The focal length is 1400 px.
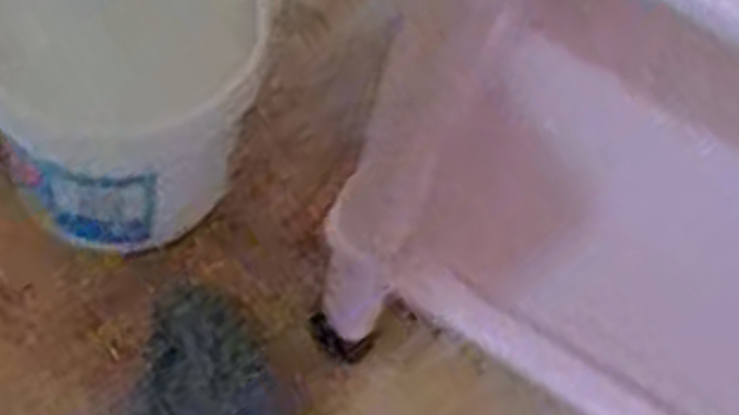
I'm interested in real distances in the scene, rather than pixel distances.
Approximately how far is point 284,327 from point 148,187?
0.09 metres

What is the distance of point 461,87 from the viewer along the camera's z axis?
57.9 cm

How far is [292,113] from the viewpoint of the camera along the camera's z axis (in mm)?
694

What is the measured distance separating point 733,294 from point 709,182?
0.164ft

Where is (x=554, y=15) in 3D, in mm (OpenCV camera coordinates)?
(74, -77, 580)

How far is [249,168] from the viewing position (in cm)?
67.7

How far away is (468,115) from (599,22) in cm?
6.4

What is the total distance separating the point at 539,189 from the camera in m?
0.60

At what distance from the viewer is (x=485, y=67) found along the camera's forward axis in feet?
1.90

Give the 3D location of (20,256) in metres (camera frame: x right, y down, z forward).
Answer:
(-0.159, 0.022, 0.630)

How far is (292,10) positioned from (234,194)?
0.365 ft

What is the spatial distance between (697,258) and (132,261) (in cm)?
25.0

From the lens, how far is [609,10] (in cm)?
58.7

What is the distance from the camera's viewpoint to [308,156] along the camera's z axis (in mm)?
676

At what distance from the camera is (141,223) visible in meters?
0.62

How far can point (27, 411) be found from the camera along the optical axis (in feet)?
2.00

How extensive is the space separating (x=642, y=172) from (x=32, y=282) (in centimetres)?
27.3

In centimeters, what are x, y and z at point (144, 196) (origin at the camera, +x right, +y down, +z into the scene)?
(-9.8, -0.5, 60.6)
